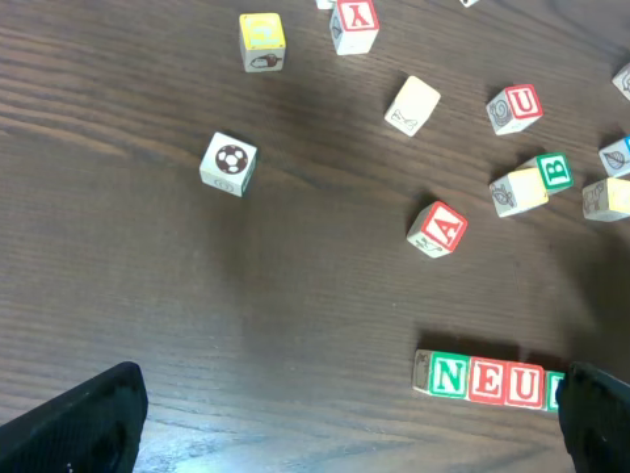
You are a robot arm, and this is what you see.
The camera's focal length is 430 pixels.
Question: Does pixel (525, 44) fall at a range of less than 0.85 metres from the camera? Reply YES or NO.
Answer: YES

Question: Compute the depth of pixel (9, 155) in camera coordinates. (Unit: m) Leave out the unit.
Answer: 0.303

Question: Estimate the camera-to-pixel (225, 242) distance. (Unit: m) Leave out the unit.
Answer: 0.313

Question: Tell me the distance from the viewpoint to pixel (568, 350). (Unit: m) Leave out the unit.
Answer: 0.339

